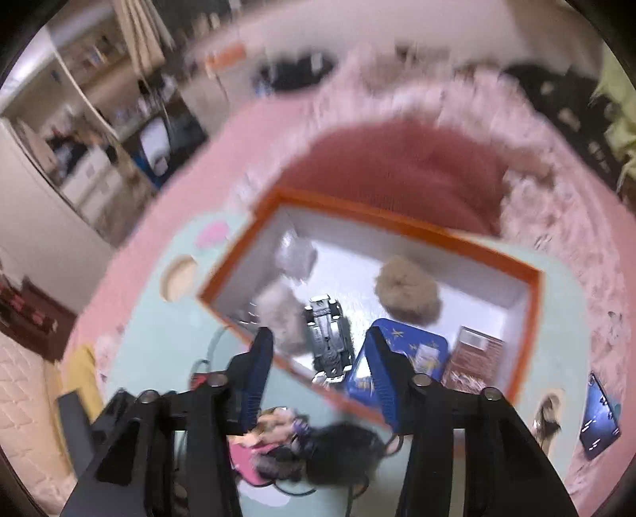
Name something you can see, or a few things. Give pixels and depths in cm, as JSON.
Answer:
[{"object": "blue tin", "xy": [405, 337], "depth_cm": 17.0}, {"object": "box", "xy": [437, 235], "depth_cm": 16.1}]

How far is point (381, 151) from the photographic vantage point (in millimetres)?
279

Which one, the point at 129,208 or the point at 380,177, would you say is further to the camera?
the point at 129,208

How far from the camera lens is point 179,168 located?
1.373 meters

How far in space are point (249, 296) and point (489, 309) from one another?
22.8cm

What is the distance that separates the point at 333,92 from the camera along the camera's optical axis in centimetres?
75.7

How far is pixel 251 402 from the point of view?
0.241 feet

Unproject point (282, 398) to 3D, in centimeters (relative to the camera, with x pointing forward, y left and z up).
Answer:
(19.3, 3.1, -11.2)

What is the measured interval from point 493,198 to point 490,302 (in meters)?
0.155

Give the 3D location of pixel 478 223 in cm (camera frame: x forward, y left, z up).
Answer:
(23.4, -18.4, 5.4)

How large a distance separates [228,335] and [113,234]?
1862mm

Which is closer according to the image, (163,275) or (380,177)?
(380,177)

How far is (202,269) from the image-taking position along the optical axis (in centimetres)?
30.6

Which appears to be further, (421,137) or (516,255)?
(421,137)

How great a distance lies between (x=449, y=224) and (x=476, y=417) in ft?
0.685

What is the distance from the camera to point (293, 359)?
0.205m

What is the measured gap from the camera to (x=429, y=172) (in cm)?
25.2

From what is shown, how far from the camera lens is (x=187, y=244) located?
0.350m
